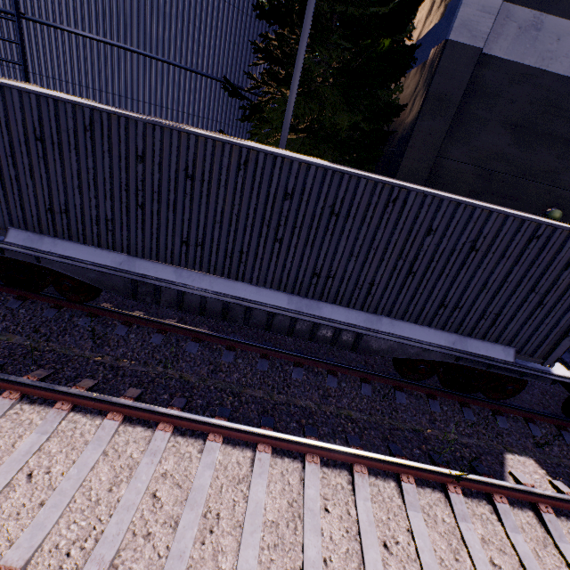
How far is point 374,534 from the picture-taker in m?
3.75

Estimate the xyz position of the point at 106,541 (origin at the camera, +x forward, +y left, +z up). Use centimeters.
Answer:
(312, 195, -280)

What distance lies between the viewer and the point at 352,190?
4.70 metres

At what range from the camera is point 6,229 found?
5.43 metres

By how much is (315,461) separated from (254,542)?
1325 mm

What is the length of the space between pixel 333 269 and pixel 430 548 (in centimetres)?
420

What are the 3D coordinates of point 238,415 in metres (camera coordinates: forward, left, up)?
(4.96, 0.81, -2.27)

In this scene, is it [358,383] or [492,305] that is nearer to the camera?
[492,305]

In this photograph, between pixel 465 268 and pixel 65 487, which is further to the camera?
pixel 465 268

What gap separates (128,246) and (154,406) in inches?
117

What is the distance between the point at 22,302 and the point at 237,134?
967 cm

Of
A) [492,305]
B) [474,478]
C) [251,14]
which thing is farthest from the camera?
[251,14]

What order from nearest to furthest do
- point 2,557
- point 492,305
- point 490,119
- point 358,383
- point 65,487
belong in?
point 2,557 → point 65,487 → point 492,305 → point 358,383 → point 490,119

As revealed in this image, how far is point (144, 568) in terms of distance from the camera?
304 cm

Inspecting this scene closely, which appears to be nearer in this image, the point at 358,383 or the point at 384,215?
the point at 384,215

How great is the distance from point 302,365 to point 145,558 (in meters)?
3.90

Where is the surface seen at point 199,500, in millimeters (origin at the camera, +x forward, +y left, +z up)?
(3645, 1099, -2762)

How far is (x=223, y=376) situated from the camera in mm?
5727

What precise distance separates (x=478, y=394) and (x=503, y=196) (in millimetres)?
6137

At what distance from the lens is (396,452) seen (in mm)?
4871

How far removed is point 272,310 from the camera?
18.2ft

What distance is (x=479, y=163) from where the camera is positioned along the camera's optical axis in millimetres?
8539

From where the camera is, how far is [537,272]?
5070 millimetres
